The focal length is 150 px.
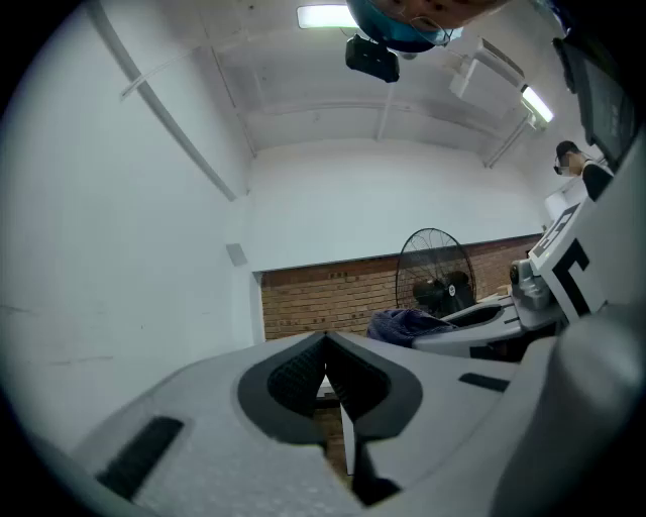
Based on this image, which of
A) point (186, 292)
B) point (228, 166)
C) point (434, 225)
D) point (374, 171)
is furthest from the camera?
point (374, 171)

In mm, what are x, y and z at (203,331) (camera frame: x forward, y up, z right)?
(809, -482, -802)

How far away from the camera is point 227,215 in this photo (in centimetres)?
127.5

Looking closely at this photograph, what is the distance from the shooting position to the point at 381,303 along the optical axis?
1.379m

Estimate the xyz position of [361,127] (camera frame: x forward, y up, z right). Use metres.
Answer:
(1.593, 1.741, 0.510)

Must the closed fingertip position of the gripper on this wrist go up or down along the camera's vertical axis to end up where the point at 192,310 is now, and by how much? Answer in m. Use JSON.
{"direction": "down", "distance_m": 0.266}

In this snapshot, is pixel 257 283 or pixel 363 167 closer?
pixel 257 283

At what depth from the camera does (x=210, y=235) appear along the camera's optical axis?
103.1 centimetres

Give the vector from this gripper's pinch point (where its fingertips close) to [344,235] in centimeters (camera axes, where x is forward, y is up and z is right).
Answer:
(128.4, 27.9, 19.4)

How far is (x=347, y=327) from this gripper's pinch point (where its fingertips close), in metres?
1.382

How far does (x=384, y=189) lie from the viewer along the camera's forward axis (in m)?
1.503

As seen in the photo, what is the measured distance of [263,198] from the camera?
5.036 ft

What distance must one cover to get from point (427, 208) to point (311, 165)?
4.635 ft

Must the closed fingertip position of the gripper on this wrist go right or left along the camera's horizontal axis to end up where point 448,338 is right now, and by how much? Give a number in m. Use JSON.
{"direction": "right", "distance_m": 0.081}

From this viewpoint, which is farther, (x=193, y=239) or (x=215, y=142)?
(x=215, y=142)

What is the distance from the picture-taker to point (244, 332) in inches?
46.28

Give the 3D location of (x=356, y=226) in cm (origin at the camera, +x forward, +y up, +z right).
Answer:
(140.8, 31.7, 32.2)

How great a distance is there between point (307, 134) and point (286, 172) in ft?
2.137

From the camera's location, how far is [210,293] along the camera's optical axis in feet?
3.138

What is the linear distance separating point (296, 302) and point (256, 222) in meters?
0.900

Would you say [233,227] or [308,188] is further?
[308,188]

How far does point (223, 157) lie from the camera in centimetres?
109.9

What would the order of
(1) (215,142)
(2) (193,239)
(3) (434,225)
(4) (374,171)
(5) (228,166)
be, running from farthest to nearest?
(4) (374,171)
(3) (434,225)
(5) (228,166)
(1) (215,142)
(2) (193,239)

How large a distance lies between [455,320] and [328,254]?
4.087ft

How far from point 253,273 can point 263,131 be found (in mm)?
1772

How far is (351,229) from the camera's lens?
1.403 m

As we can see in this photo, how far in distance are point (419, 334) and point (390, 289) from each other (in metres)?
1.431
